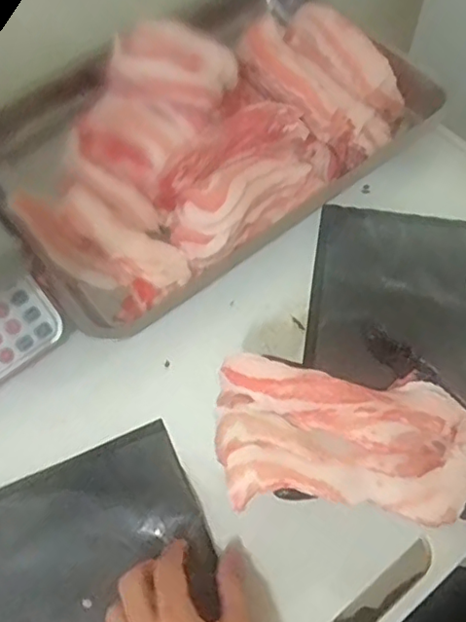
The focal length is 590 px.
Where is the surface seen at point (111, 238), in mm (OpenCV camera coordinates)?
(-128, -76, 614)

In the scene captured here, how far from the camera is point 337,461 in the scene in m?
0.435

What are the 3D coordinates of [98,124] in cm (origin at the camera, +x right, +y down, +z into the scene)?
(-15.2, -21.2, 65.6)

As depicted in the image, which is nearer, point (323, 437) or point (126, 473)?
point (323, 437)

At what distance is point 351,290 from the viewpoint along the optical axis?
0.588 m

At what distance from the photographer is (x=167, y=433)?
538 mm

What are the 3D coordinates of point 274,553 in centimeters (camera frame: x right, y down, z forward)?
(3.4, 19.9, 50.0)

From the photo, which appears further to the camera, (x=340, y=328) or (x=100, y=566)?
(x=340, y=328)

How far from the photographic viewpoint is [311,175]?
25.37 inches

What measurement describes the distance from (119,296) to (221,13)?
49.0cm

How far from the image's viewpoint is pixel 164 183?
0.624 m

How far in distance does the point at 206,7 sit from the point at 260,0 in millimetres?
102

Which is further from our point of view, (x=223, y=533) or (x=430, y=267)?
(x=430, y=267)

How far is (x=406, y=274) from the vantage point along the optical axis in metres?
0.595

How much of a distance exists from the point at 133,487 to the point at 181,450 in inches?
2.01

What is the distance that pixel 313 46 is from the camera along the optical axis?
25.99 inches

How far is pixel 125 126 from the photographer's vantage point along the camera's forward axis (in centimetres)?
64.4

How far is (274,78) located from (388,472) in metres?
0.438

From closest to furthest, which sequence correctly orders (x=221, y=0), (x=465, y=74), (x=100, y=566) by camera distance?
(x=100, y=566) → (x=221, y=0) → (x=465, y=74)

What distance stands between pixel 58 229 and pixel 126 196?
0.082 metres

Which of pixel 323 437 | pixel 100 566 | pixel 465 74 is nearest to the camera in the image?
pixel 323 437

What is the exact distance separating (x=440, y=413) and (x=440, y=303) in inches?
7.16

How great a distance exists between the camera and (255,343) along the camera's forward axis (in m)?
0.573
